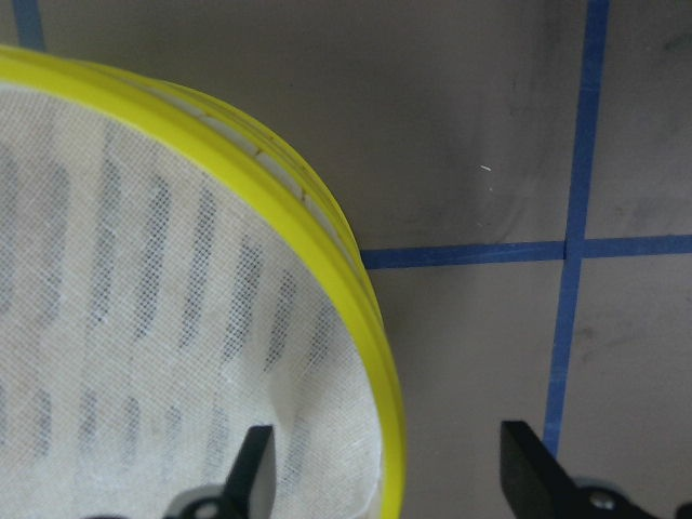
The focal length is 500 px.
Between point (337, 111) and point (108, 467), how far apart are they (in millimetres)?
165

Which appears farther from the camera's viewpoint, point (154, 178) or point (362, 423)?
point (362, 423)

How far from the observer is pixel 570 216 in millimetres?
246

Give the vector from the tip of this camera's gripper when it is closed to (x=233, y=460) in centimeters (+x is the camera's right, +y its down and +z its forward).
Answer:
(-5.1, 0.9, 0.9)

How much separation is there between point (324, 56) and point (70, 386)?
0.160 m

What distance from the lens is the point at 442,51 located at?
0.219 m

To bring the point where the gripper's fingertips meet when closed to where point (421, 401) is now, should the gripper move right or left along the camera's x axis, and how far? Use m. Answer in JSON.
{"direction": "right", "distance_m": 0.026}

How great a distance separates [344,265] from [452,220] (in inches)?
5.25

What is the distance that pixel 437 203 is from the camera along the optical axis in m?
0.239

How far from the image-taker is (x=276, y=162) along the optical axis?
130 millimetres

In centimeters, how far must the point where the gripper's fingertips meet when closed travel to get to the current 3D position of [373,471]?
1.1

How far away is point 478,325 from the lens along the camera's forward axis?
0.851 ft

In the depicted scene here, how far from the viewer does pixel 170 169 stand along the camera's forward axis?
0.456 feet

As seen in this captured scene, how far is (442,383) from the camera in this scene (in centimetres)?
26.8

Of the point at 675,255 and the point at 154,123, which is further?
the point at 675,255

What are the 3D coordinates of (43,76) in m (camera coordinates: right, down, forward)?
(-0.062, -0.036, 0.101)

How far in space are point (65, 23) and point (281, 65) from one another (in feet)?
0.293

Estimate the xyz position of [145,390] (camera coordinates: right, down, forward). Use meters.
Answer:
(-0.067, 0.043, 0.161)

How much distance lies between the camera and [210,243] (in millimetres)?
147

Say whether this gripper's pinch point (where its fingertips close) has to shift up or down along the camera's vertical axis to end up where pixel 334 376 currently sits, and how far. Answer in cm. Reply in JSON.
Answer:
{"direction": "up", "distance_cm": 2.1}

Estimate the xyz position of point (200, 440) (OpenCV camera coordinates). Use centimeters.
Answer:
(-5.1, 6.2, 16.7)

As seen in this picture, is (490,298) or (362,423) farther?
(490,298)

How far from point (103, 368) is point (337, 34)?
0.523 feet

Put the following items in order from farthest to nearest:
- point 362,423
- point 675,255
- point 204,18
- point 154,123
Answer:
point 675,255, point 204,18, point 362,423, point 154,123

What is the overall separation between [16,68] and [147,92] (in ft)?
0.082

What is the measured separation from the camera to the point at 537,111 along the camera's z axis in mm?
230

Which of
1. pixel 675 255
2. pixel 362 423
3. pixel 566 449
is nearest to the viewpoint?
pixel 362 423
